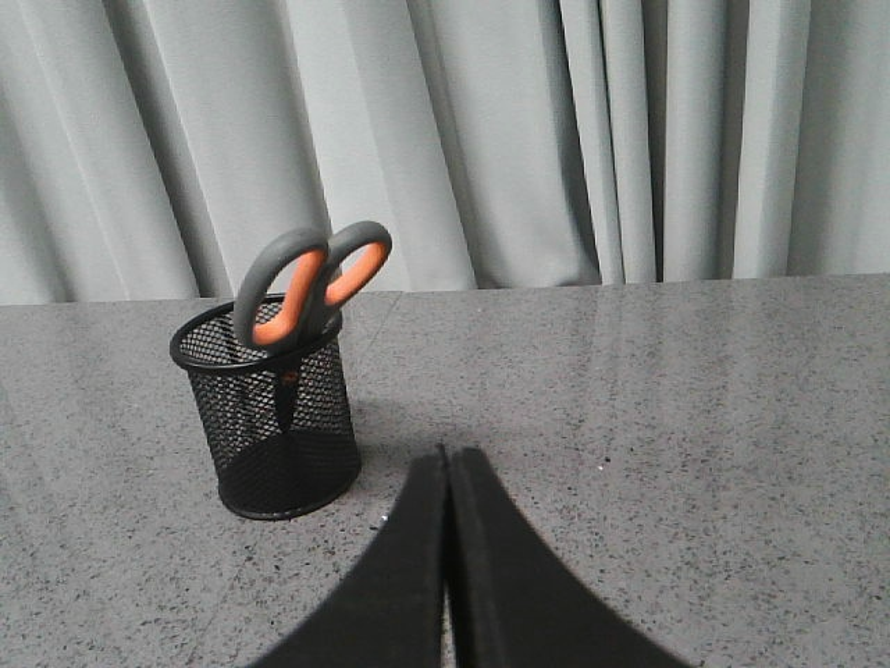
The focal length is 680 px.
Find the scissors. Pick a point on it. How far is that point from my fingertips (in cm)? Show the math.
Where the fingertips would meet: pixel (454, 504), depth ≈ 11.7 cm
Scissors: pixel (316, 295), depth ≈ 30.9 cm
Ahead = object depth - fingertip depth = 30.9 - 11.7 = 19.2 cm
Right of the fingertips ≈ -6.2 cm
Down from the fingertips ≈ -4.3 cm
Distance = √(ahead² + right² + down²) = √(19.2² + (-6.2)² + (-4.3)²) = 20.6 cm
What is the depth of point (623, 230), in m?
0.587
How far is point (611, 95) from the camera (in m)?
0.542
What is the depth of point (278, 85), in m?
0.618
